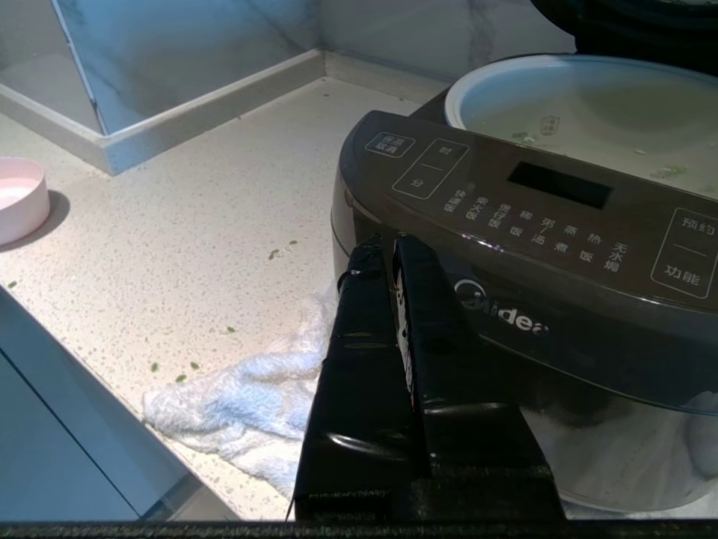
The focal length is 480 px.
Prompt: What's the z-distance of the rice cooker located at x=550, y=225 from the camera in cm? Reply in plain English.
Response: About 19.5 cm from the camera.

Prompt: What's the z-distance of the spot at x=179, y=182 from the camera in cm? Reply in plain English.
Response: About 58.8 cm from the camera.

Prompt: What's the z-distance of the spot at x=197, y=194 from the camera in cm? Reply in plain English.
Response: About 56.8 cm from the camera.

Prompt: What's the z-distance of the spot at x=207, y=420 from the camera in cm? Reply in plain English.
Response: About 32.7 cm from the camera.

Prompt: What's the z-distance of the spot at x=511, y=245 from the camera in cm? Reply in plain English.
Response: About 18.9 cm from the camera.

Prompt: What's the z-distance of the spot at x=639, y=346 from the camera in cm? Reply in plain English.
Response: About 17.1 cm from the camera.

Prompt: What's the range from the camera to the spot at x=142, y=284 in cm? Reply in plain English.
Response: Estimated at 45.6 cm.

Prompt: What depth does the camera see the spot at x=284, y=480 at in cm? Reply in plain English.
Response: It's roughly 31.1 cm from the lens.

